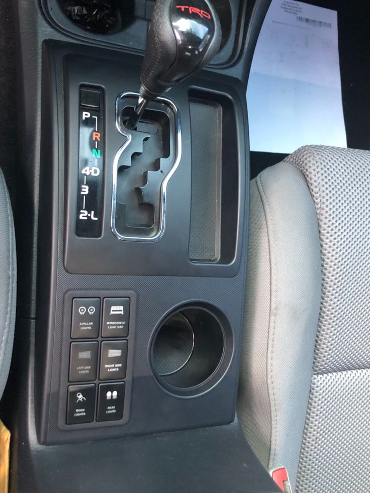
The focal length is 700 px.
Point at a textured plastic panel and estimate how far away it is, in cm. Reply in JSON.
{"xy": [147, 288], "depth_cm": 60.0}
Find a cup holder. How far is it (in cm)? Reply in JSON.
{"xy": [192, 350], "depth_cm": 67.4}
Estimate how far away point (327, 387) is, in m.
0.673
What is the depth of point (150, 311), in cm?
60.2
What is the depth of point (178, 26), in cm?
49.6
